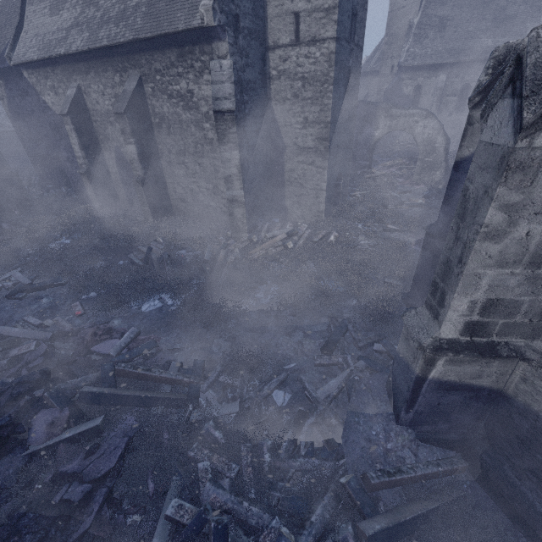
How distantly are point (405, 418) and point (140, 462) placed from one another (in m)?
4.22

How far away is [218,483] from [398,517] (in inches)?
94.2

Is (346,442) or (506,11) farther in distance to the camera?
(506,11)

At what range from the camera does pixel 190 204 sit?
40.8 feet

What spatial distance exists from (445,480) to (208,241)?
9.53 m

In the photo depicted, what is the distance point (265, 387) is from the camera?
538 centimetres

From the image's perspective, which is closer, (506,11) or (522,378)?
(522,378)

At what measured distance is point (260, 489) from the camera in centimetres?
400

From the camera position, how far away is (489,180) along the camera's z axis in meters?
2.47

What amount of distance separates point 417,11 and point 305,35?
30.2 metres

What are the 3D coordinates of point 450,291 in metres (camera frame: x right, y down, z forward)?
(2.06, 0.24, 3.10)

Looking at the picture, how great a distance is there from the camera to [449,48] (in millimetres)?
26734

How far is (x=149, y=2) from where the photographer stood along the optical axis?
9.12 metres

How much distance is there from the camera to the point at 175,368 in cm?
584

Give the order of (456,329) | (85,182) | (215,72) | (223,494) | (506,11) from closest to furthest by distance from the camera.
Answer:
(456,329) → (223,494) → (215,72) → (85,182) → (506,11)

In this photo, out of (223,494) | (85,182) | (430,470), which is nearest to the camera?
(223,494)

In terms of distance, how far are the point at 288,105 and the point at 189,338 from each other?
928 centimetres

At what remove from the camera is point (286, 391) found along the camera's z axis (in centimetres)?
546

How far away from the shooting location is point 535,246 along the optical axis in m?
2.63

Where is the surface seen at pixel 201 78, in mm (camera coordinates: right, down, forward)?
(-2361, -6510, 9156)

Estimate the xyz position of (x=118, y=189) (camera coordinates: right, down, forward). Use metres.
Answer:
(-8.27, -4.44, 14.73)

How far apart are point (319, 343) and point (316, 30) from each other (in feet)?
32.5
